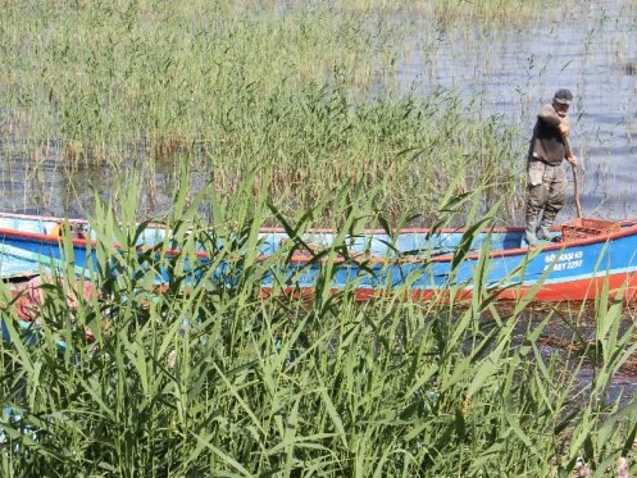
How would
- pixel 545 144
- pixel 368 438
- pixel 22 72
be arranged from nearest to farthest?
pixel 368 438 < pixel 545 144 < pixel 22 72

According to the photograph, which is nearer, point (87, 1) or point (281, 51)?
point (281, 51)

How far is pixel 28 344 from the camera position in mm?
5841

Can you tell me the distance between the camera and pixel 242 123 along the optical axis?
13231mm

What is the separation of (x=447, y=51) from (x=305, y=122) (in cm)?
937

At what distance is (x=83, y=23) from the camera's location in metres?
18.9

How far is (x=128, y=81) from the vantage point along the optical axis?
1601cm

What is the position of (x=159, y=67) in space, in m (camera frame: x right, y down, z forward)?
(-1.93, -2.09, 15.28)

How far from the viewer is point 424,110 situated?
1533 centimetres

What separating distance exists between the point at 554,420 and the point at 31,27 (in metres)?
15.7

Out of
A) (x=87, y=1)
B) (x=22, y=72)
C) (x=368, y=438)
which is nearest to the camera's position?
(x=368, y=438)

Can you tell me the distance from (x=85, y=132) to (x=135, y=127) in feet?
3.03

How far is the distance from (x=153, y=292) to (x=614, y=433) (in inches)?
81.5

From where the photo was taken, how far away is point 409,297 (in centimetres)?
562

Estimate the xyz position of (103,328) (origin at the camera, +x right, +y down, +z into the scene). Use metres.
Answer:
(-0.94, 0.39, 5.50)

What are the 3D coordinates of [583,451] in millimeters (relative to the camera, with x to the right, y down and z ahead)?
(1129, 906, 5292)

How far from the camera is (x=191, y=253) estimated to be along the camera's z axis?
560 centimetres

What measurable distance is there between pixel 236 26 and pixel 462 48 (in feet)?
16.7

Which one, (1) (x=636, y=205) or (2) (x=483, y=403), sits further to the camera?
(1) (x=636, y=205)

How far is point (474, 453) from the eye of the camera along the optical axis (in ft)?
16.5

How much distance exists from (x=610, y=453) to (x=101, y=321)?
7.30ft

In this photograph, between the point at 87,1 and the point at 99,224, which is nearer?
the point at 99,224

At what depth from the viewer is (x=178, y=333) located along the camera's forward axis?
18.4ft
